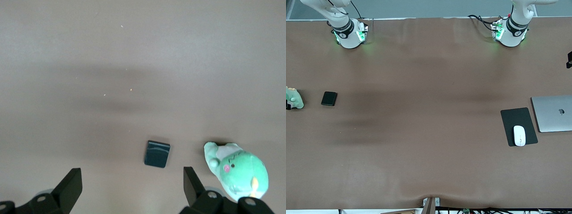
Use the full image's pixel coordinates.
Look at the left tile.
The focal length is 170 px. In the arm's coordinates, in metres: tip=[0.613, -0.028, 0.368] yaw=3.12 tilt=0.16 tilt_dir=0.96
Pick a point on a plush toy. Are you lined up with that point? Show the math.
Plush toy: at (239, 171)
Where the gripper would land: (149, 97)
Error right in the picture ≈ 0.209 m
Error up in the picture ≈ -0.141 m
Picture right, in the arm's axes = (cos(yaw), sin(yaw)) = (cos(3.12), sin(3.12)) = (-1.000, 0.022)
Picture up, in the arm's axes = (-sin(yaw), cos(yaw)) = (-0.022, -1.000)
Move = error right * picture right + error up * picture up = 0.209 * (-1.000, 0.022) + (-0.141) * (-0.022, -1.000) = (-0.206, 0.146) m
Target = tip + move = (0.613, -0.028) + (-0.206, 0.146) = (0.407, 0.118) m
Length of the move = sqrt((-0.206)^2 + 0.146^2) = 0.252 m
Lined up (within 0.02 m)? 0.252 >= 0.02, so no
